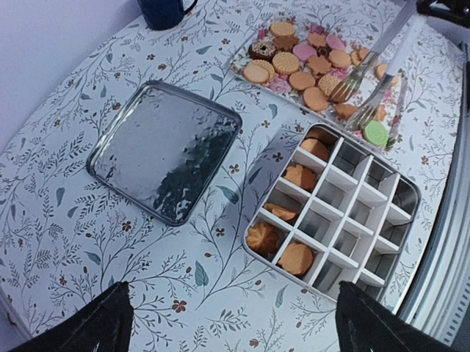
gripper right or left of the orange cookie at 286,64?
left
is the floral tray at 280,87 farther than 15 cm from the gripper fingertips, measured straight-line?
Yep.
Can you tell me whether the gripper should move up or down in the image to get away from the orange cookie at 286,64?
down
